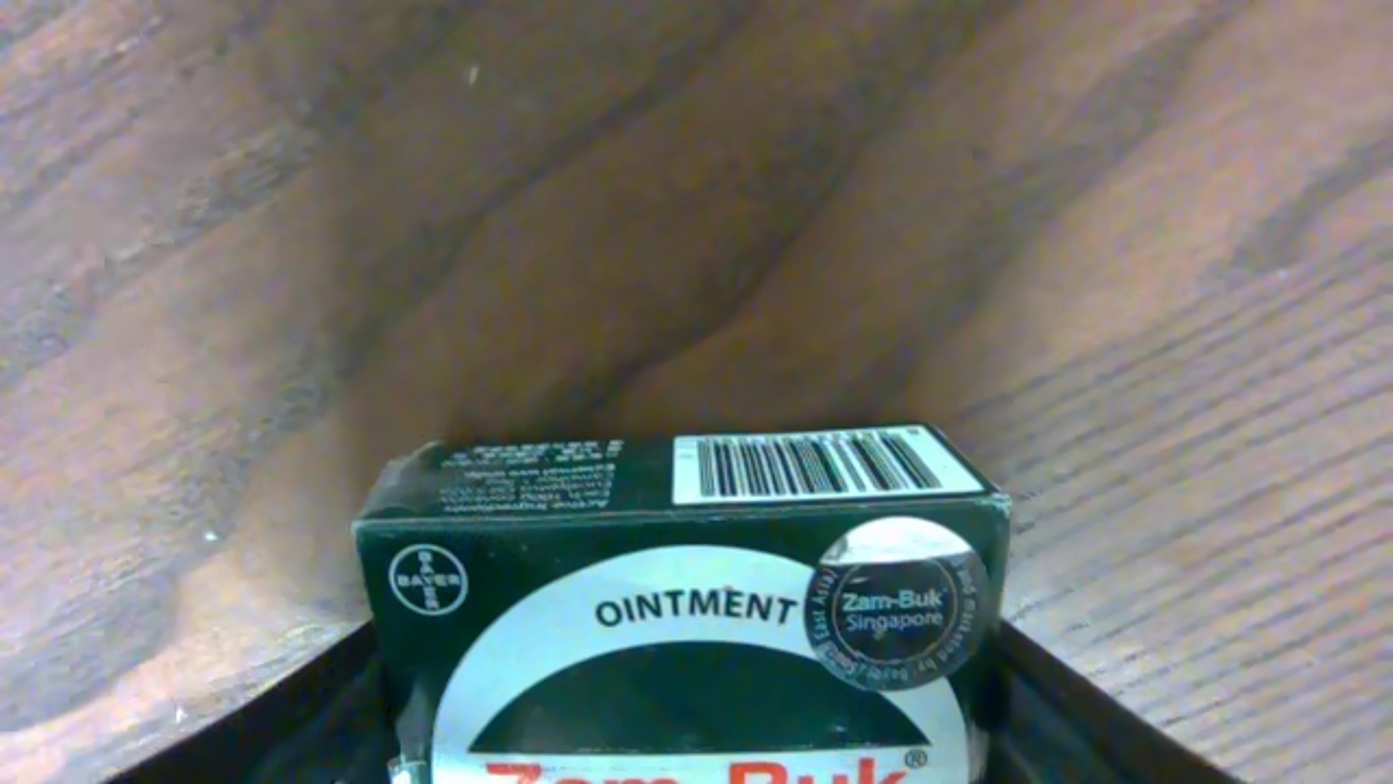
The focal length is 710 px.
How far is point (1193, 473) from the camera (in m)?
0.09
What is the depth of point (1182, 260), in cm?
8.2
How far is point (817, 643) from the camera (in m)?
0.07
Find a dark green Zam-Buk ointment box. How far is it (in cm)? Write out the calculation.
Pixel: (684, 610)
Edge pixels: (373, 604), (997, 604)
Size in the image = 997 - 373 = 624 px
Real size ≈ 6.1 cm
Depth = focal length * real size / size in the image = 710 * 6.1 / 624 = 6.9 cm
